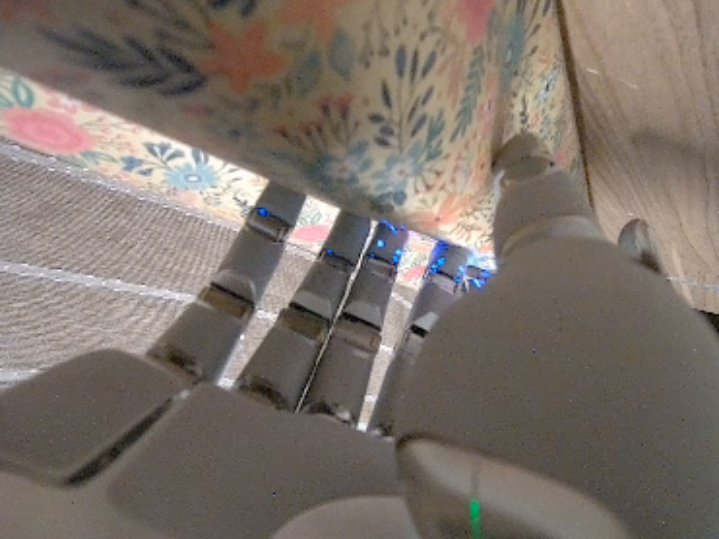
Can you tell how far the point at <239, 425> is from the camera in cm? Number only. 6.7
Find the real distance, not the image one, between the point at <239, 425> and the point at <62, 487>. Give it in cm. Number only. 2.3
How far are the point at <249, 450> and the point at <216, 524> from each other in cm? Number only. 1.1
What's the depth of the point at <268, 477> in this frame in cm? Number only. 6.1
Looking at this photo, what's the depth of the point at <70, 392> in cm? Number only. 6.5
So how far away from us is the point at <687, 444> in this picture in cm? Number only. 4.5
